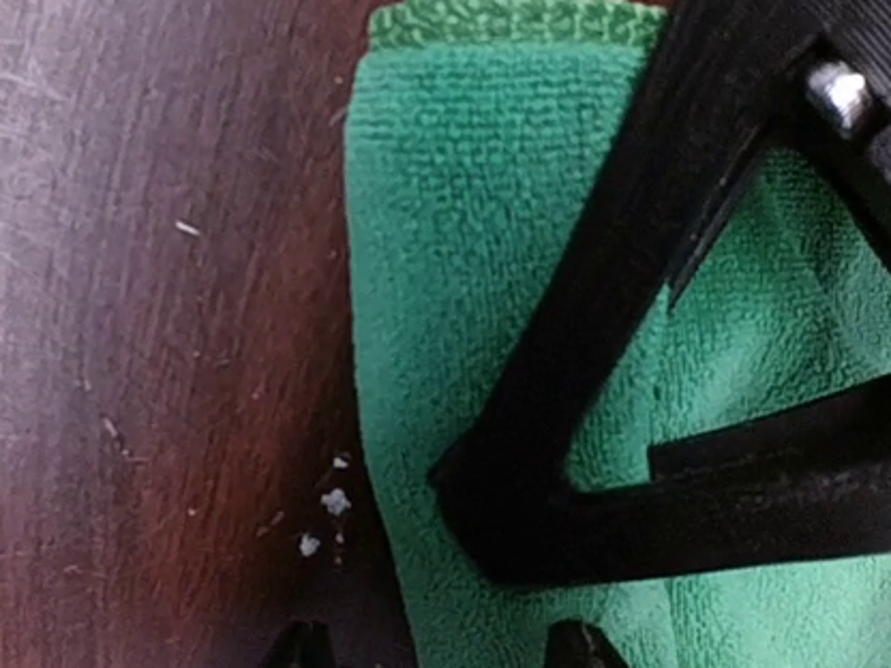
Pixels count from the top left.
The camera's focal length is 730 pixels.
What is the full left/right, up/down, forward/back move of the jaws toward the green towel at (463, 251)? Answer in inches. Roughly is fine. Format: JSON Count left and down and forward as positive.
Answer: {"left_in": 0, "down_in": -2, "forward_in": 0}
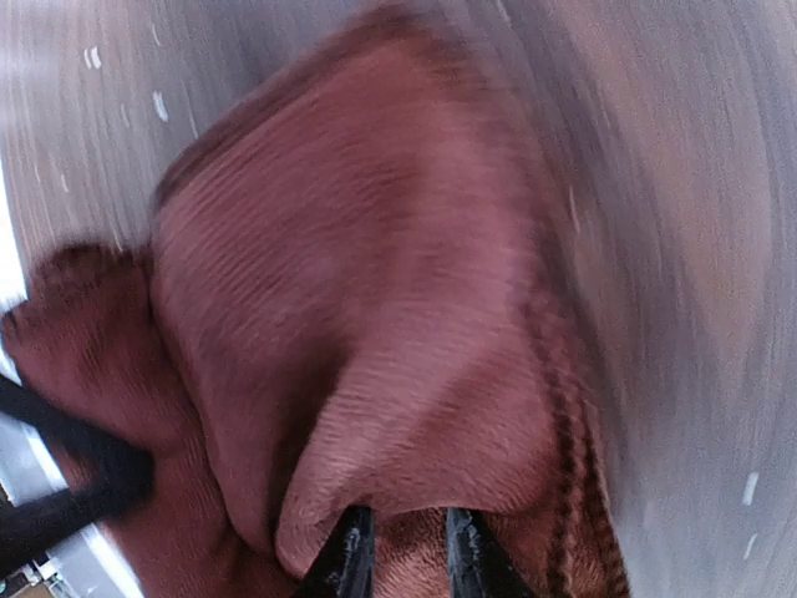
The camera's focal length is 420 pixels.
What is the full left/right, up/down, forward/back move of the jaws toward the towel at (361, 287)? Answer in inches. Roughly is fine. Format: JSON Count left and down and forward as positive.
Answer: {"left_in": 0, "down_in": -2, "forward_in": 1}
